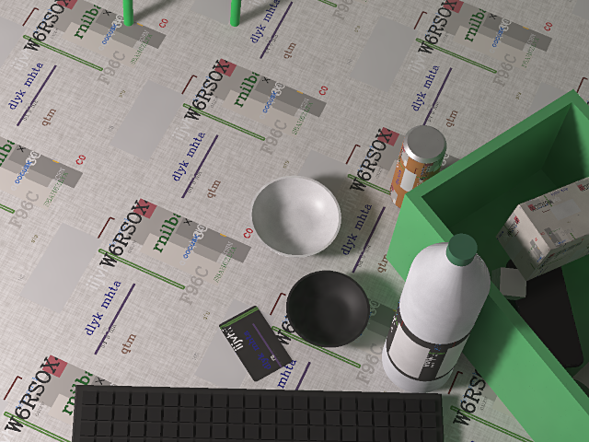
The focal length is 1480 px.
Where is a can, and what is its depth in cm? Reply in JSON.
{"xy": [417, 160], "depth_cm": 176.9}
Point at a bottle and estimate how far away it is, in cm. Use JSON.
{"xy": [435, 314], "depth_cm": 157.0}
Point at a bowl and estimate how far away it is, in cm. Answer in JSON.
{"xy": [328, 308], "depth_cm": 181.0}
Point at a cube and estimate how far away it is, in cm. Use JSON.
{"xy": [509, 283], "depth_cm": 175.1}
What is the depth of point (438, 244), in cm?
158.6
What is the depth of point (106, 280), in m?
1.810
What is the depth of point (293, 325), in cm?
177.2
